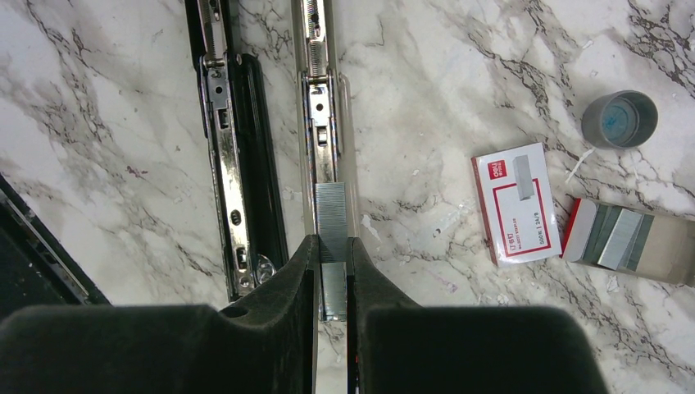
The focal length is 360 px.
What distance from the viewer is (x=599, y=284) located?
0.731 feet

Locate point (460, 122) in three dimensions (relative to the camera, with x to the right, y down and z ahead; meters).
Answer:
(0.067, -0.046, 0.216)

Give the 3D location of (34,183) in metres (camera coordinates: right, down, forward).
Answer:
(-0.212, -0.011, 0.237)

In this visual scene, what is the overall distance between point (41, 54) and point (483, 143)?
0.940 ft

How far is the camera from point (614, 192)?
21.6 centimetres

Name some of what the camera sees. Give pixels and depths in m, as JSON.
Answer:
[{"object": "small white-and-red cardboard box", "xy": [516, 200], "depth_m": 0.209}]

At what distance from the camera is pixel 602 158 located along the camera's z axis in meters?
0.21

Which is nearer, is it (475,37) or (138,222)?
(475,37)

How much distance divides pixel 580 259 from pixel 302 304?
197 millimetres

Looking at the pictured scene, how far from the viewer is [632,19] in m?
0.20

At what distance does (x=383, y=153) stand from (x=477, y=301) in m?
0.11

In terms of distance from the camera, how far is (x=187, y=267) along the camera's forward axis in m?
0.24

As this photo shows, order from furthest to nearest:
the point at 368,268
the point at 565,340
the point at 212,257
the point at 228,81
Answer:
the point at 212,257
the point at 228,81
the point at 368,268
the point at 565,340

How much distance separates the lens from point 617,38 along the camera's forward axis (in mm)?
205

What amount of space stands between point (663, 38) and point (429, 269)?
192 millimetres

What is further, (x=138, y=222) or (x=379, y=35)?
(x=138, y=222)

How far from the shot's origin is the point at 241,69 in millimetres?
205

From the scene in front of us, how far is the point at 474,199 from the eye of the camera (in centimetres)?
22.1
